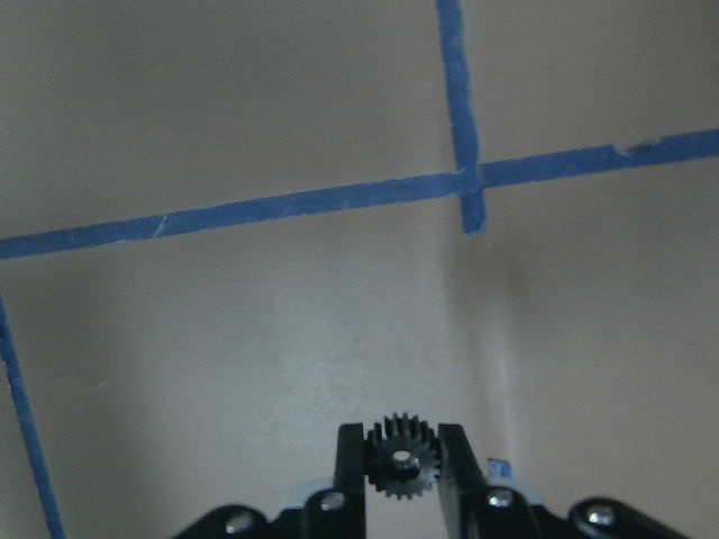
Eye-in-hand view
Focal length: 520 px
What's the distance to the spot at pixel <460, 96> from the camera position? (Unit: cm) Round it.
Depth: 20 cm.

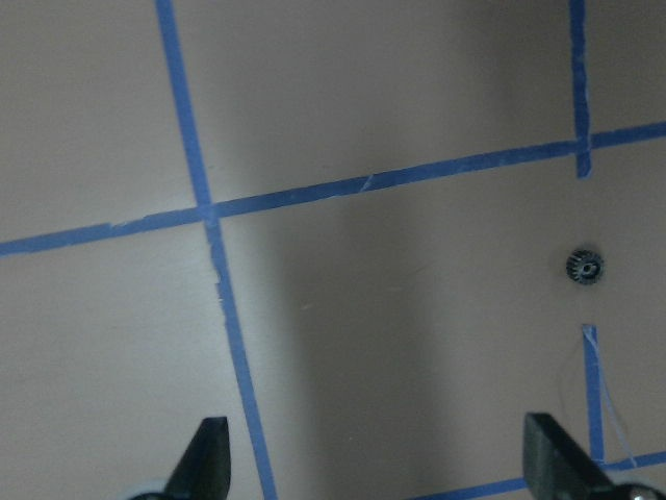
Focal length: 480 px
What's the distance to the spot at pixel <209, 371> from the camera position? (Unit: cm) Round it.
Depth: 31 cm.

